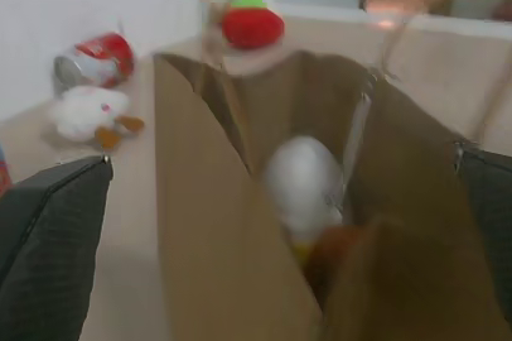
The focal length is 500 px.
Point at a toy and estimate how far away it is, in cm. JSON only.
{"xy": [88, 111], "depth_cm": 49.4}
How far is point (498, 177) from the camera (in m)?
0.088
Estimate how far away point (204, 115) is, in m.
0.235
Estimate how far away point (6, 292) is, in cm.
6.0
